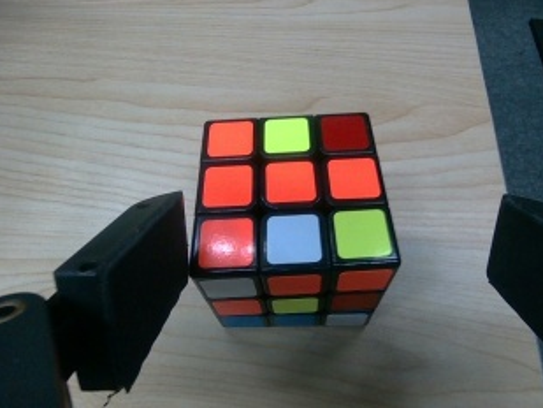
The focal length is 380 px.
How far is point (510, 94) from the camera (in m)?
1.10
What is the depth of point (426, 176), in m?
0.18
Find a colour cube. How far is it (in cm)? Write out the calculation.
Location: (296, 261)
Edge pixels: (196, 223), (391, 218)
Apparent span = sqrt((391 - 196)^2 + (223 - 218)^2) = 195 px
Physical span: about 5.2 cm
Distance from the camera = focal length * physical span / apparent span = 380 * 5.2 / 195 = 10.1 cm
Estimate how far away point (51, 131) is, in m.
0.20
